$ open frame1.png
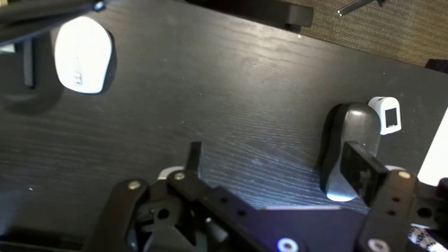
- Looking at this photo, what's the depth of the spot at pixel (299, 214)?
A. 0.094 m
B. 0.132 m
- A
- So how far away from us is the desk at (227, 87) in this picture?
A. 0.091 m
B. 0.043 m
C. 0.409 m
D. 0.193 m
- C
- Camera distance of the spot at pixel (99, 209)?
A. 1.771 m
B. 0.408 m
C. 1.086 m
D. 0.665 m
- B
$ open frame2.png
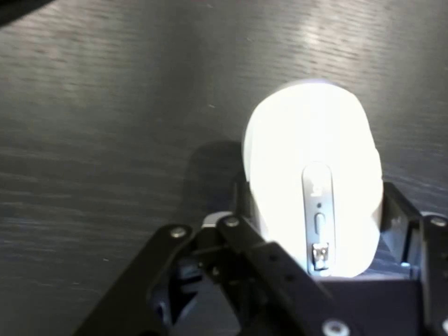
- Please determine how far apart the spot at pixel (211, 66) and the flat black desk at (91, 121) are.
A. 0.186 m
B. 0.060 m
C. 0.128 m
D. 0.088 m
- D
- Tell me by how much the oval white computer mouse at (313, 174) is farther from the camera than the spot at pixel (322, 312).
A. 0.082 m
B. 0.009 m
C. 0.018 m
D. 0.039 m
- A
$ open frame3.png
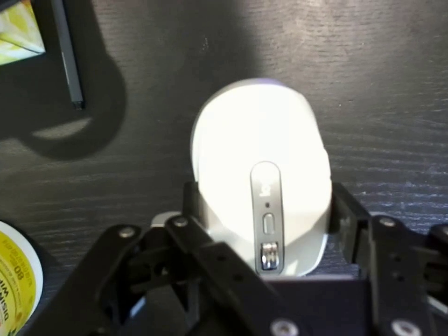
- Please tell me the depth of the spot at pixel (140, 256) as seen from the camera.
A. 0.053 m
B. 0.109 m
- B
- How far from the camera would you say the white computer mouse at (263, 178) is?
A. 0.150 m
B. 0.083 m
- A
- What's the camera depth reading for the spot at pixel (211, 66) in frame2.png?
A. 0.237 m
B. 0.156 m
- A
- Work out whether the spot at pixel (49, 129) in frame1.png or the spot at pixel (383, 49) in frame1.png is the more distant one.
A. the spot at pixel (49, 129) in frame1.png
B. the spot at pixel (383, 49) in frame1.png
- B
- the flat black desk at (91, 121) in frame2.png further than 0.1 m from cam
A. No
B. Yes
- B
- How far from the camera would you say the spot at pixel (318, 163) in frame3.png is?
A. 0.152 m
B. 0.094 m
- A
